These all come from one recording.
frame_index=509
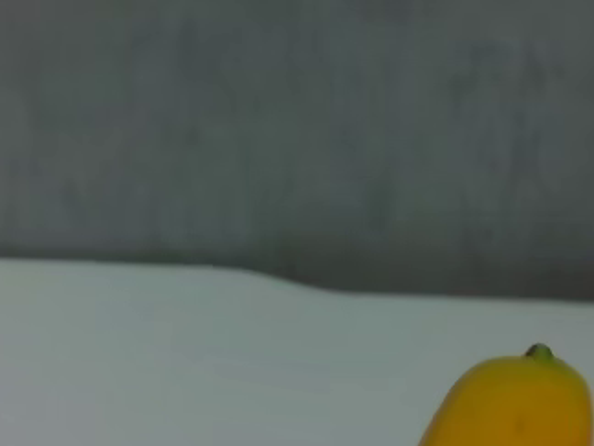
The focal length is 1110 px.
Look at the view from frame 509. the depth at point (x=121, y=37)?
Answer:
47.0 cm.
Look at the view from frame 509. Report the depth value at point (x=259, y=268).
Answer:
53.3 cm.
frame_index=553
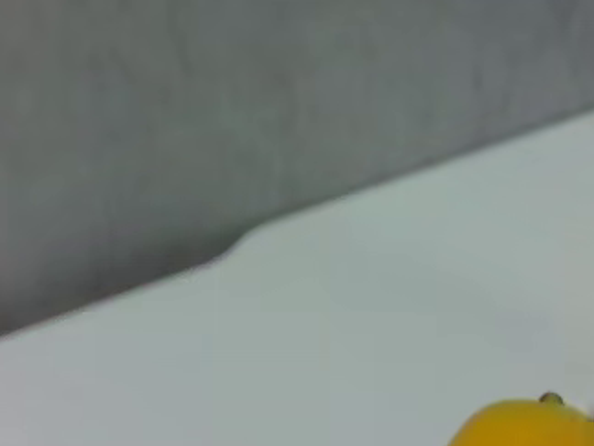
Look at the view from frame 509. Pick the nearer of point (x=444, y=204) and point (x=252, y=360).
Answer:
Point (x=252, y=360).
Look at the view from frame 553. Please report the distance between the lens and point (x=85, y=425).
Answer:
50.6 cm.
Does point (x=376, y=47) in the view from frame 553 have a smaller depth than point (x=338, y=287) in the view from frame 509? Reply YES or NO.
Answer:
NO.
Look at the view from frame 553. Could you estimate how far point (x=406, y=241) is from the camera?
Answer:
65.1 cm.
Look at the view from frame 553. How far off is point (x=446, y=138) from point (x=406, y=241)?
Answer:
13.1 cm.
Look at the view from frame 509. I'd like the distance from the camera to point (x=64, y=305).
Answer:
46.4 cm.
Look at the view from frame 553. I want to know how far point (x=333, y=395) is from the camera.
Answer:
51.3 cm.
